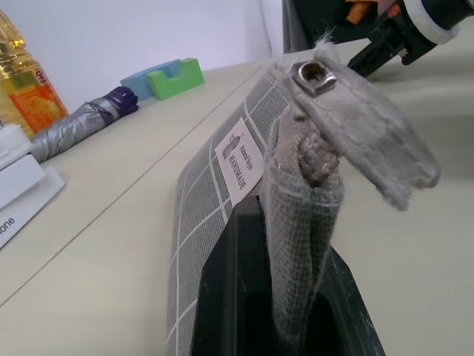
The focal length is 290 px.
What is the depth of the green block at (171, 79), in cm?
58.5
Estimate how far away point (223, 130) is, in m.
0.178
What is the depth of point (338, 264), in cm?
6.8
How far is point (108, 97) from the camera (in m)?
0.534
